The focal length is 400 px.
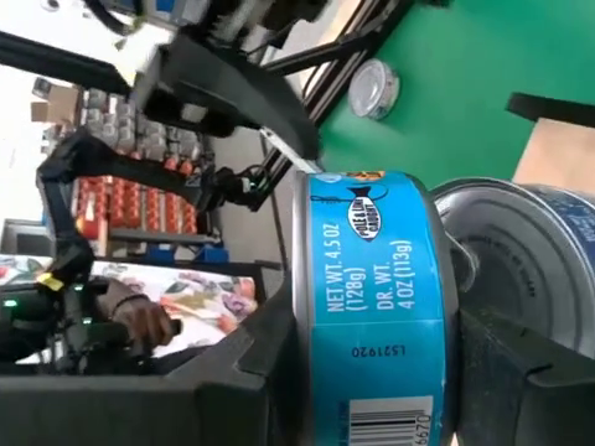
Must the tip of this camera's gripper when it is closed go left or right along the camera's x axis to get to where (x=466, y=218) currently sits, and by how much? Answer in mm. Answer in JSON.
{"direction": "right", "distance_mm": 39}

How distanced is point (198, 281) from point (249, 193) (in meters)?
1.686

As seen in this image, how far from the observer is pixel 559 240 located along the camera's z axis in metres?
0.107

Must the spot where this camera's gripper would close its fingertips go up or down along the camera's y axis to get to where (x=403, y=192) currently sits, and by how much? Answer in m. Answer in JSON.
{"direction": "up", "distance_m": 0.026}

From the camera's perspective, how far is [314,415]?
0.077 metres

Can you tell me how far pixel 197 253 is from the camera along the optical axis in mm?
3483

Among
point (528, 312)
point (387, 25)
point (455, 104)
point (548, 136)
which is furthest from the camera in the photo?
point (387, 25)

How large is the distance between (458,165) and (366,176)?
42.3 cm

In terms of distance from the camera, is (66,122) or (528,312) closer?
(528,312)

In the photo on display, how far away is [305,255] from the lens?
0.081m

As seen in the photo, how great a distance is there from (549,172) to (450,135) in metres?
0.272

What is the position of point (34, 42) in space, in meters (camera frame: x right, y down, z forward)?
(-0.357, -0.245, 0.573)

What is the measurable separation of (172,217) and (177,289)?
4.749ft

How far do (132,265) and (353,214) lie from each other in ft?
8.312

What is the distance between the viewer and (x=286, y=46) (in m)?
0.904

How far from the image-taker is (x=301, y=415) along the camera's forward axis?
3.07 inches

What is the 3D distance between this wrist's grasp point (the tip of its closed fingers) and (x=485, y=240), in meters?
0.049

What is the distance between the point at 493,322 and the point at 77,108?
4490 millimetres

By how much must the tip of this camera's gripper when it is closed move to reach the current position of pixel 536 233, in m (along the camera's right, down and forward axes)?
(0.051, -0.016, 0.005)

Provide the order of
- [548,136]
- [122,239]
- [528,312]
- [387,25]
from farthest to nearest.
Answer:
[122,239] > [387,25] > [548,136] > [528,312]

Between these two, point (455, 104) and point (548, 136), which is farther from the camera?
point (455, 104)

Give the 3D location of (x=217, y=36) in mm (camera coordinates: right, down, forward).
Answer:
(-38, -89, 195)

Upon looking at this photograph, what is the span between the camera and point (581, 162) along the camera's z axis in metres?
0.217

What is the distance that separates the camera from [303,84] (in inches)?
32.02

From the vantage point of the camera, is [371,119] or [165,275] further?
[165,275]

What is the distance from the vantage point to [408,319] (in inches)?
3.00

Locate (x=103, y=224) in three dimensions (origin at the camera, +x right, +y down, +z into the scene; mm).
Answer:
(-1500, 15, 3242)
